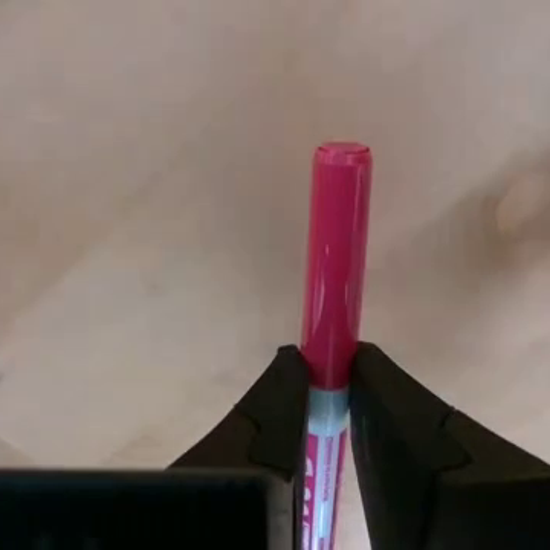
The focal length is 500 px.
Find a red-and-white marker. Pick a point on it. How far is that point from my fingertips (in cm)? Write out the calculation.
Where the fingertips would meet: at (309, 367), depth: about 11.0 cm
Red-and-white marker: at (342, 159), depth: about 8.6 cm
Forward = object depth - fingertip depth = 8.6 - 11.0 = -2.4 cm
Right of the fingertips: about 0.4 cm
Down from the fingertips: about -4.0 cm
Distance = sqrt(forward^2 + right^2 + down^2) = sqrt((-2.4)^2 + 0.4^2 + (-4.0)^2) = 4.7 cm
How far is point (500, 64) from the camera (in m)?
0.103
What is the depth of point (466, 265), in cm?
12.3
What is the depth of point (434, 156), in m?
0.111
